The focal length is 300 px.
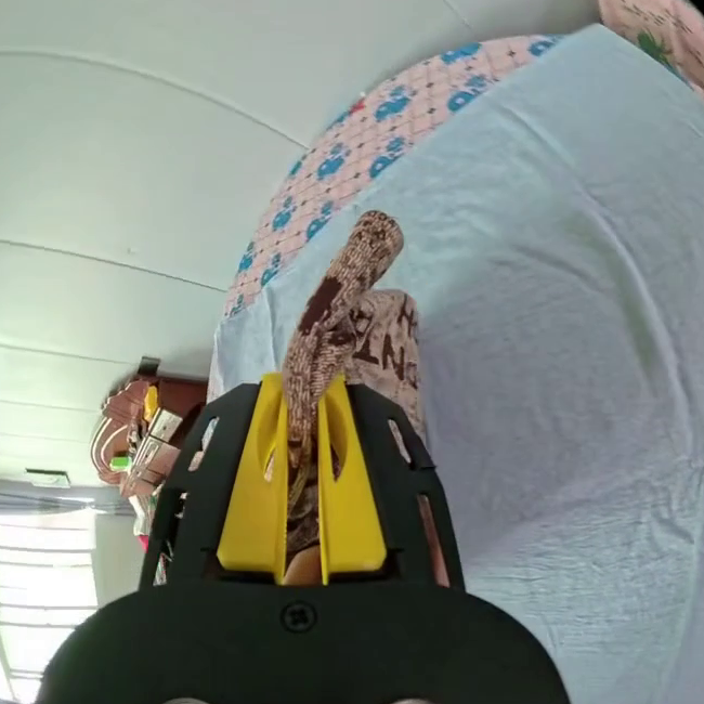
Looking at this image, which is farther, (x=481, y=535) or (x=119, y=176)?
(x=119, y=176)

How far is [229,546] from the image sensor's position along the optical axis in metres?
0.054

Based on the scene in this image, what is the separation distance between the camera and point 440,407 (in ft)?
1.110

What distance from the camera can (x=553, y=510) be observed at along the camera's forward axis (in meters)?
0.228

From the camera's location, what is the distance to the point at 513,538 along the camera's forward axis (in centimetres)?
24.5

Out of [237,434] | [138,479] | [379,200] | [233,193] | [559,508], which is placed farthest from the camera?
[138,479]

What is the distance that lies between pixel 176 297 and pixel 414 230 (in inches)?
34.26

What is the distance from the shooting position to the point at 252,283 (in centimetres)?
74.3

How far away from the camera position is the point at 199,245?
0.812m

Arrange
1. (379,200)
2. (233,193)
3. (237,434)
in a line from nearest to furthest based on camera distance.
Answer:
1. (237,434)
2. (379,200)
3. (233,193)

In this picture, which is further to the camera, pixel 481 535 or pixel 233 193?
pixel 233 193

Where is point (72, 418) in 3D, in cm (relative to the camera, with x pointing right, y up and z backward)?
(-163.5, -34.7, -125.0)

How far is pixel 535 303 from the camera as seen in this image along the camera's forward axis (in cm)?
28.2

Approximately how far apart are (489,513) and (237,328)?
66.6 cm

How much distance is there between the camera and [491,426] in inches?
11.58

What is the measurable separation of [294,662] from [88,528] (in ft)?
12.468

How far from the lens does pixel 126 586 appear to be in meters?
1.929

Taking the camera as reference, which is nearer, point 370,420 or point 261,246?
point 370,420

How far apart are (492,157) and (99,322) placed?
123.7cm

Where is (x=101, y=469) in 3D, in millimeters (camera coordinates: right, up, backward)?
(-2045, -926, -1794)

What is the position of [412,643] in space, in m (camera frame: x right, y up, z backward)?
(0.013, -0.050, -0.037)

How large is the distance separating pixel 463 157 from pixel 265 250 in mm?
514

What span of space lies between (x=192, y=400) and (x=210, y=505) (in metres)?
1.433
